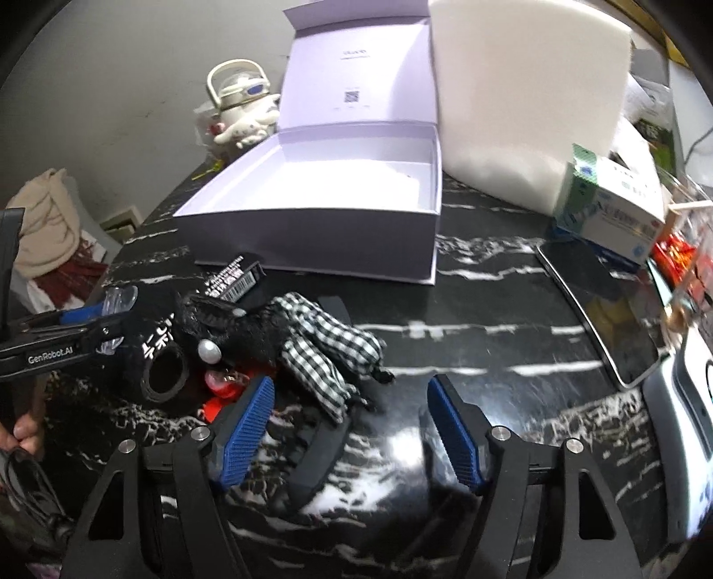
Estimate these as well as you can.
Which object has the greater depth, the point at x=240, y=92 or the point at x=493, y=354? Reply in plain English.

Of the point at x=240, y=92 and the point at x=493, y=354, the more distant from the viewpoint is the point at x=240, y=92.

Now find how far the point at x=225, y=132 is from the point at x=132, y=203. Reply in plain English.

The real-world distance between the point at x=132, y=203 and the point at x=225, y=132 is approximately 72.5 centimeters.

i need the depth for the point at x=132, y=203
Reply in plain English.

As far as I can tell, the point at x=132, y=203 is 69.5 centimeters from the camera.

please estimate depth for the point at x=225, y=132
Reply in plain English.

The camera sees the point at x=225, y=132 at a depth of 30.4 centimeters.

